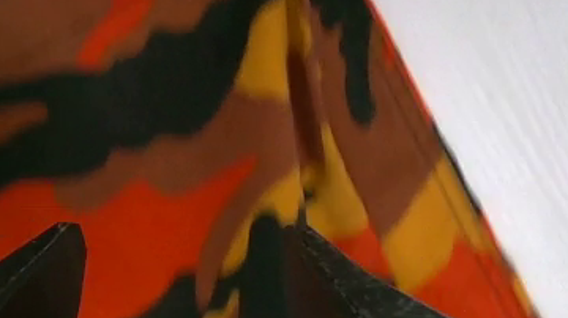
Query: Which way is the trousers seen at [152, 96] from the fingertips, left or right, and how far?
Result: 1.4 cm left.
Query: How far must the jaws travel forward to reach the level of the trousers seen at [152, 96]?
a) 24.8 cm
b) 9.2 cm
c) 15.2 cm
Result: b) 9.2 cm
